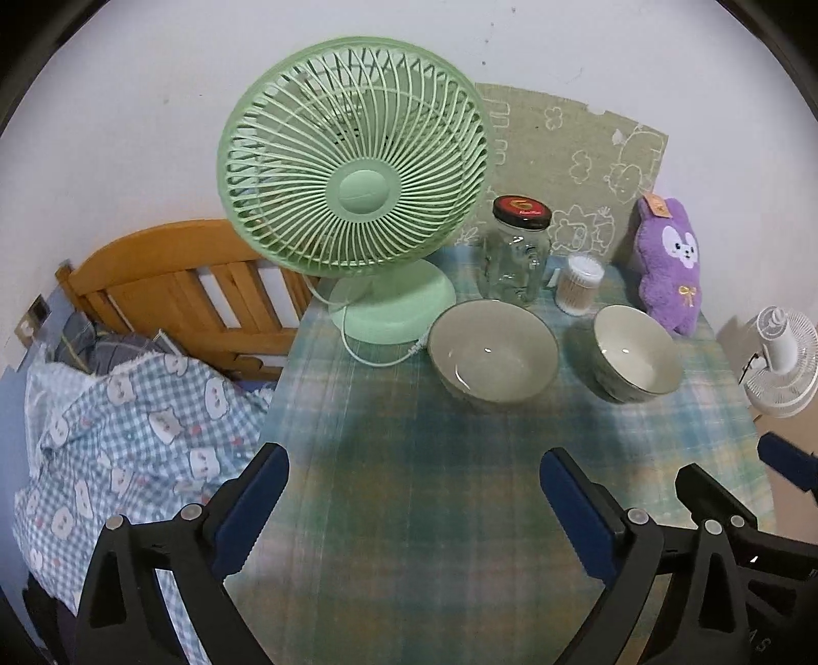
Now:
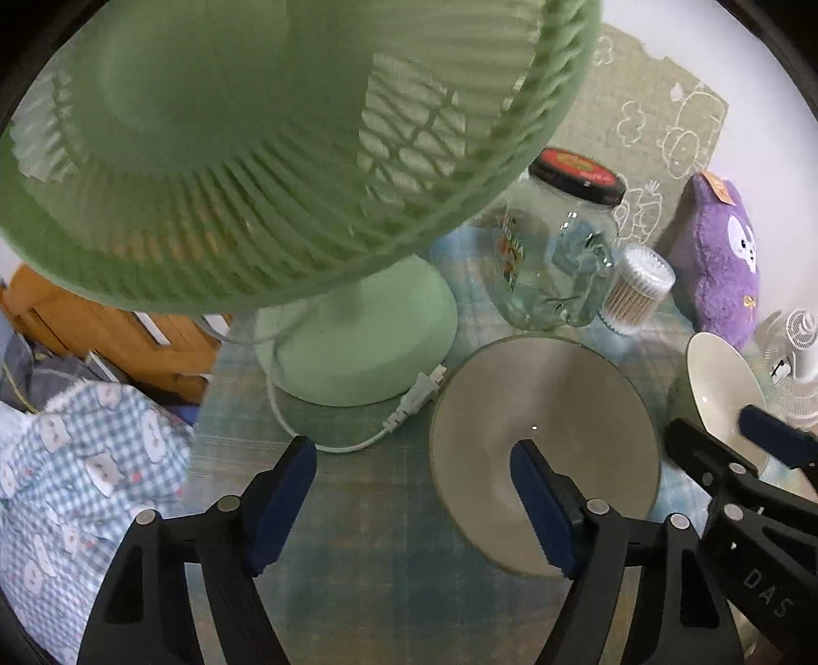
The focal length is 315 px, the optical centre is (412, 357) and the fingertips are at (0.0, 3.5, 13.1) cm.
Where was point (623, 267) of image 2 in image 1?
[566, 268]
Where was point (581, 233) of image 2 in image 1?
[521, 247]
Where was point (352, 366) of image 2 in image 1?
[391, 322]
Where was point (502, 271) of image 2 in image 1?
[484, 273]
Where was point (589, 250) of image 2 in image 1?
[526, 257]
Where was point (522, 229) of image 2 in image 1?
[491, 247]
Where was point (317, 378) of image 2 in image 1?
[370, 329]
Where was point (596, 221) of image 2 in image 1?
[532, 239]
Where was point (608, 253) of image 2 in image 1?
[541, 258]
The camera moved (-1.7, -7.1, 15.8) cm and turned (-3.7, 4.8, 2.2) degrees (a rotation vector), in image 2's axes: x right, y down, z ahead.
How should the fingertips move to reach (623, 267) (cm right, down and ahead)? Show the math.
In image 1: (566, 268)
Lens distortion: too large to triangulate
Depth ≈ 22.3 cm
Right of the camera ≈ 18.6 cm
Down from the camera ≈ -7.9 cm
Offset = (right, down, depth) − fingertips = (18.6, -7.9, 22.3) − (0.0, 3.5, 13.1) = (18.6, -11.4, 9.2) cm
Would the fingertips close on that exact spot? no
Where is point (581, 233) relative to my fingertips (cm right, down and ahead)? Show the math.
In image 1: (521, 247)
Lens distortion: too large to triangulate
Depth ≈ 16.9 cm
Right of the camera ≈ 10.8 cm
Down from the camera ≈ -7.9 cm
Offset = (right, down, depth) − fingertips = (10.8, -7.9, 16.9) − (0.0, 3.5, 13.1) = (10.8, -11.4, 3.8) cm
Would the fingertips close on that exact spot? no
